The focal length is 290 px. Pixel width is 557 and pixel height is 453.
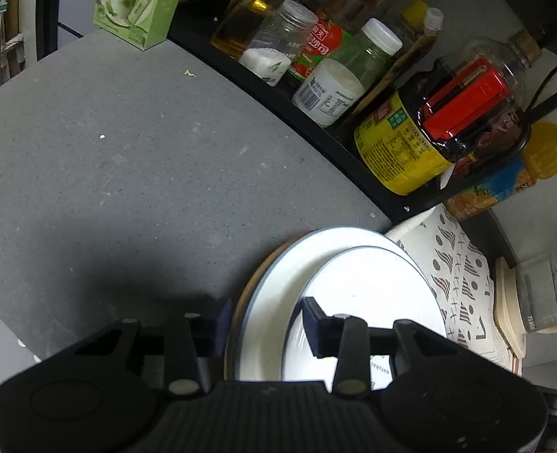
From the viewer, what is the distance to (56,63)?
0.178 m

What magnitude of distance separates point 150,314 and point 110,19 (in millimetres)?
297

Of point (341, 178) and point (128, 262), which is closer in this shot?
point (128, 262)

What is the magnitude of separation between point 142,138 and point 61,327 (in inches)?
5.99

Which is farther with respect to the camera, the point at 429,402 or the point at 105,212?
the point at 105,212

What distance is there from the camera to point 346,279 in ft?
0.616

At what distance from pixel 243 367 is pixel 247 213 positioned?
0.126 m

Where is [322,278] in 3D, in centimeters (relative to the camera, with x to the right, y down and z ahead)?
(2.7, 3.2, 17.4)

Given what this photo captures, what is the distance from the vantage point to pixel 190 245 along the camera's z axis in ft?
0.633

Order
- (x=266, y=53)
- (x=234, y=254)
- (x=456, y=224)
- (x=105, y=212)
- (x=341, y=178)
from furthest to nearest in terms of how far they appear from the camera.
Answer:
(x=456, y=224) > (x=341, y=178) > (x=266, y=53) > (x=234, y=254) > (x=105, y=212)

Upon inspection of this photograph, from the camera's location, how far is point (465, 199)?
14.86 inches

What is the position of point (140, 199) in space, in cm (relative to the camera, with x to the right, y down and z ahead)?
(-9.7, -2.0, 18.5)

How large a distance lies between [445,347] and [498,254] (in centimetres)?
57.9

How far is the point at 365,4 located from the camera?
21.0 cm

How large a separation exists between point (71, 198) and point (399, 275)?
24.4cm

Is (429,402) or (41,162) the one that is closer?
(429,402)

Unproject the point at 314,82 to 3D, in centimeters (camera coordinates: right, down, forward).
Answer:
(3.7, -14.4, 26.0)

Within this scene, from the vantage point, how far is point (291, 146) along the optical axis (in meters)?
0.280

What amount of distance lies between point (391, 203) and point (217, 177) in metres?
0.191

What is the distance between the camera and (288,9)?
20.6 cm

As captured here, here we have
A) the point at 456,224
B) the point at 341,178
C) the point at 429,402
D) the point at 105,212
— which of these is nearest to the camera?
the point at 429,402

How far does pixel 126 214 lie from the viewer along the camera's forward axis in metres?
0.176

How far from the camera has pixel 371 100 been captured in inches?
11.10
